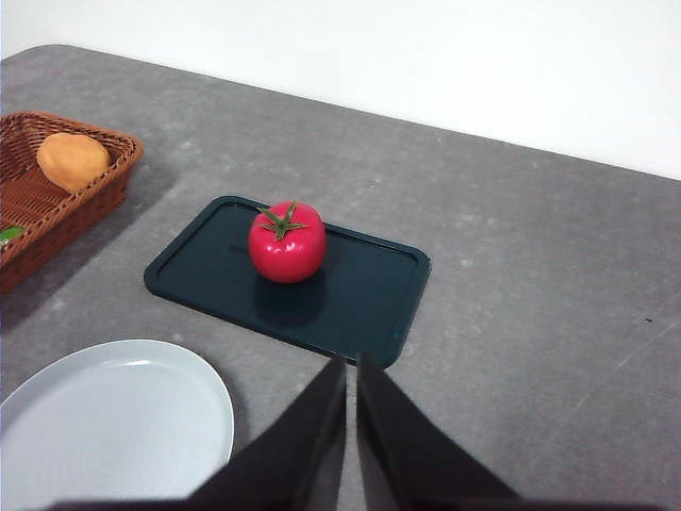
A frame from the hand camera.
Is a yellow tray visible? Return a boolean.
False

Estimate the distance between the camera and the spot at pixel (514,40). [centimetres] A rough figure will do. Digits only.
64

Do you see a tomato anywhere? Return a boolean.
True

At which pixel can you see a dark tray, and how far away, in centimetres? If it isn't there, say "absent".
(362,298), 48 cm

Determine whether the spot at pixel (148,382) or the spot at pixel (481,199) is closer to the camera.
spot at pixel (148,382)

